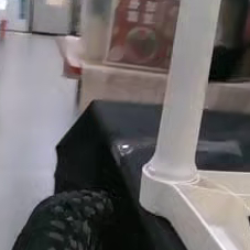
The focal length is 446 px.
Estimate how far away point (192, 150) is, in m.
0.386
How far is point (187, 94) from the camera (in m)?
0.368
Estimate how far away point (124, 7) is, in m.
1.099
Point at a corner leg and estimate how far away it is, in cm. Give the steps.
Location: (189, 37)
Endpoints: (173, 45), (212, 50)
Size in pixels = √((212 - 173)² + (50 - 45)²) = 39 px
Actual size ≈ 3.2 cm
Distance from the camera = focal length × actual size / size in pixels = 446 × 3.2 / 39 = 36.6 cm
